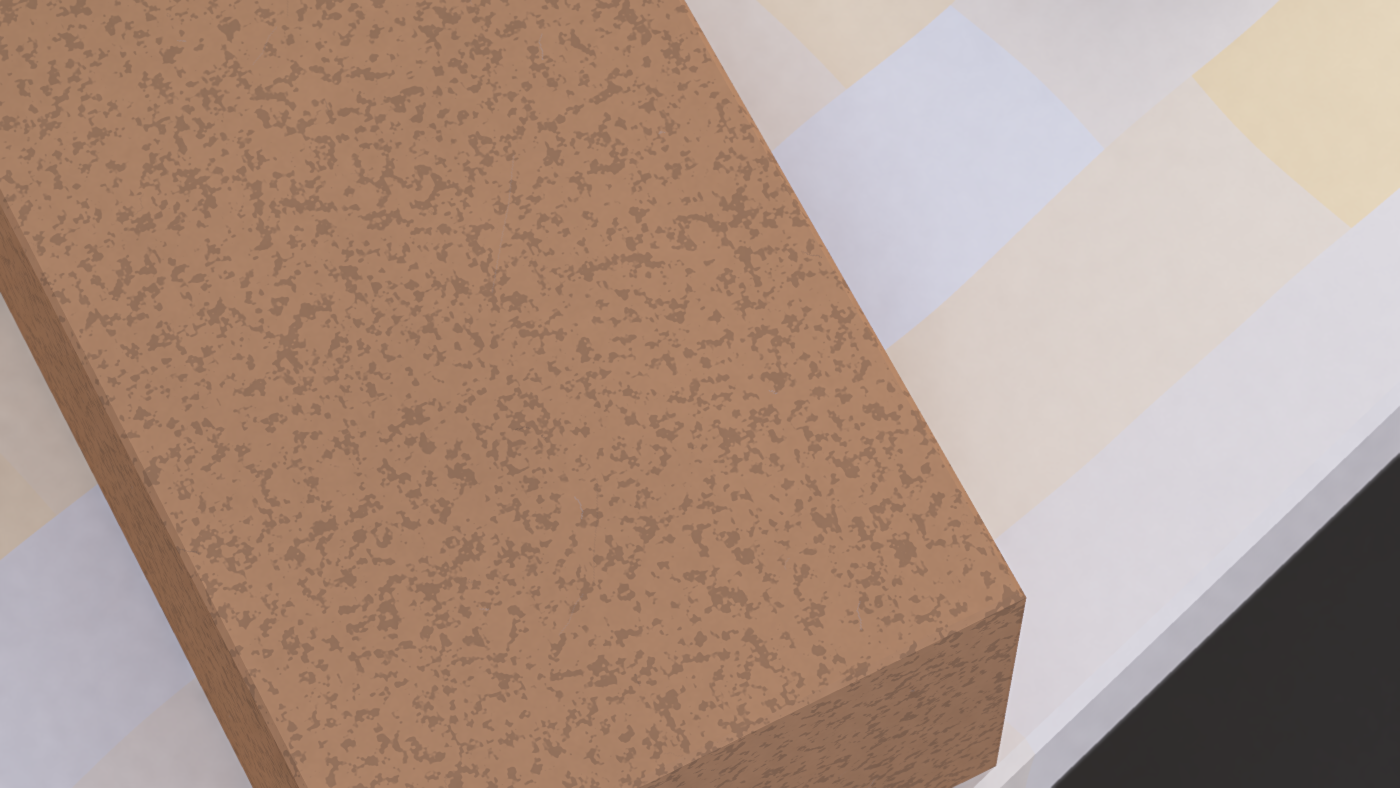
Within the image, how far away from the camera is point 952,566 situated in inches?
24.61

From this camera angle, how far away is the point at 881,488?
24.75 inches

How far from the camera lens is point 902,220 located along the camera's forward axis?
71.2 cm

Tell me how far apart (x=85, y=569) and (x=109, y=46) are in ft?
0.255

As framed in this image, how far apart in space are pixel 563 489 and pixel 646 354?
0.019 meters

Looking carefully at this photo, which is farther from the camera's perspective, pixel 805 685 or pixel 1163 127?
pixel 1163 127

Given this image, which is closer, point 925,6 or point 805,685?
point 805,685

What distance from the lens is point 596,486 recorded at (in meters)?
0.629

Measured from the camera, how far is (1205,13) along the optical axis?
2.372 feet

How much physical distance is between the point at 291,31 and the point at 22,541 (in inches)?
3.35

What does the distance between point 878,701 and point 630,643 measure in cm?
3.2

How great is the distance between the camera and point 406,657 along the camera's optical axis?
62.1 centimetres

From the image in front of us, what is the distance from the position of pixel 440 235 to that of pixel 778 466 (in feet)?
0.161

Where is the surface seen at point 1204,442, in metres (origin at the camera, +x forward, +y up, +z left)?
(0.700, -0.006, -0.065)

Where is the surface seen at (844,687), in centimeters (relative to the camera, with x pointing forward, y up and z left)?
(62.1, -3.4, -1.7)

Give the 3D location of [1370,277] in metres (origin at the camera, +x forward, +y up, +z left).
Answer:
(0.709, 0.015, -0.087)

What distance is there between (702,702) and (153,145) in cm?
9.5

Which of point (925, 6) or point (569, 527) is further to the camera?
point (925, 6)

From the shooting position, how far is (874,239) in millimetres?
711

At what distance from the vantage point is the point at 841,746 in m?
0.641

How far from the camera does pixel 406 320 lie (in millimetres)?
636
